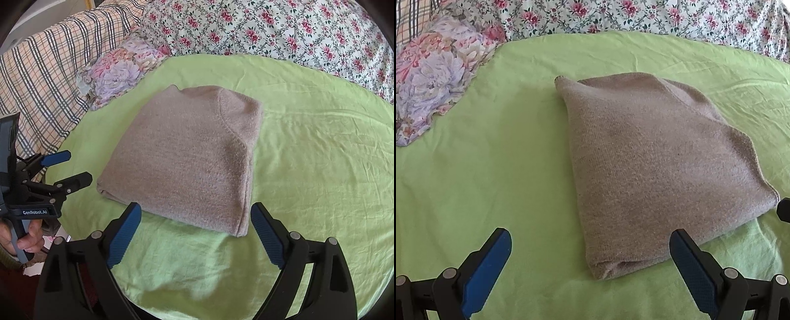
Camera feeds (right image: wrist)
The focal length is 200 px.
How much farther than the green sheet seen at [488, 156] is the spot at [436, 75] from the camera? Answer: 8.9 cm
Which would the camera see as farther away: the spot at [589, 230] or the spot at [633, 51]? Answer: the spot at [633, 51]
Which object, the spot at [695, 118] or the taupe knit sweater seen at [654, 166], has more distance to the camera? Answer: the spot at [695, 118]
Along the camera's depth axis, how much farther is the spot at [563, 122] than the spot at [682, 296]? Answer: 18.6 cm
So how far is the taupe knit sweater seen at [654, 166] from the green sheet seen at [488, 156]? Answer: 23.5 cm
